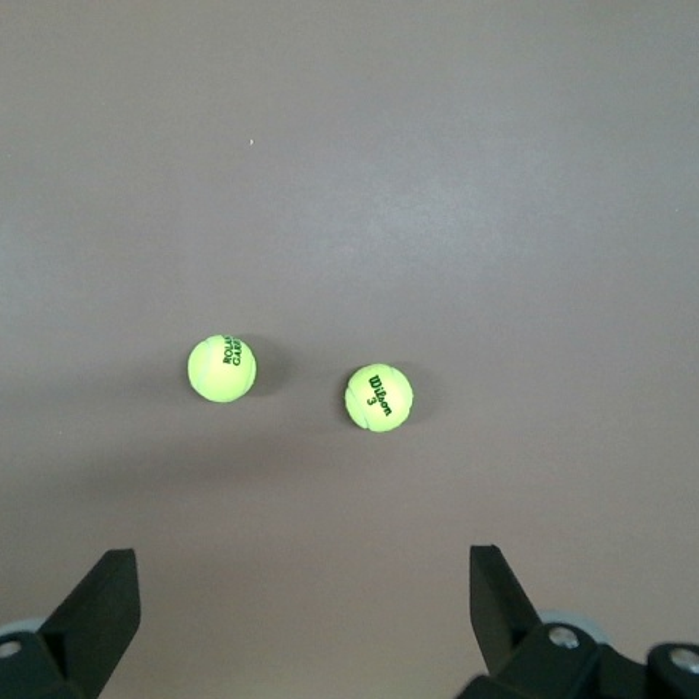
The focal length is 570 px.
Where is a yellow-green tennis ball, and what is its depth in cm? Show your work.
Pixel: (223, 364)
Edges: (188, 369), (255, 369)
Apparent size = 255 - 188 = 67 px
Real size ≈ 6.4 cm
Depth = focal length · real size / apparent size = 570 · 6.4 / 67 = 54.4 cm
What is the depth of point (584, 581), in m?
0.641
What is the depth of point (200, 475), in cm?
61.7
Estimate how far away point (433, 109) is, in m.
0.577
